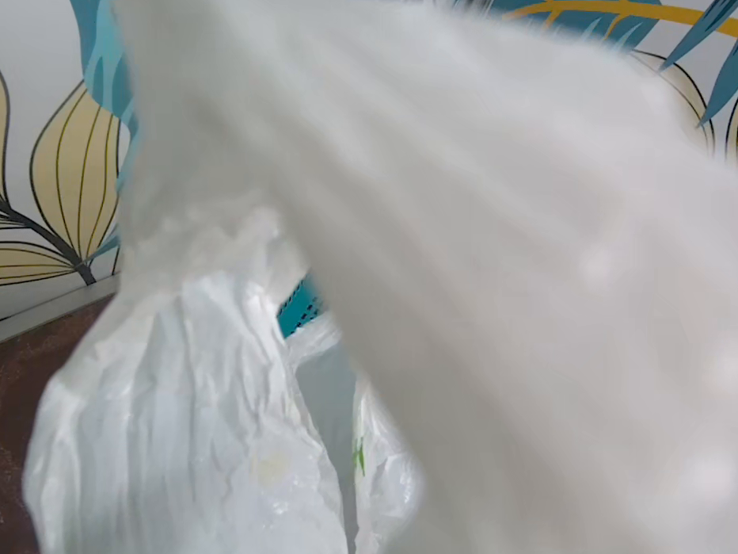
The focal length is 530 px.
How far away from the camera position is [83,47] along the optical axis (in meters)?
0.386

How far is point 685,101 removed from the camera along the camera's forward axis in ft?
2.125

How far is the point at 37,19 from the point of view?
1.140ft

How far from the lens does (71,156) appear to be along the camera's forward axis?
0.434 m

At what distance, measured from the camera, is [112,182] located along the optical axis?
0.486 m

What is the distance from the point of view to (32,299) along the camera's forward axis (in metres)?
0.495

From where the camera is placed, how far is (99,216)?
0.501 metres
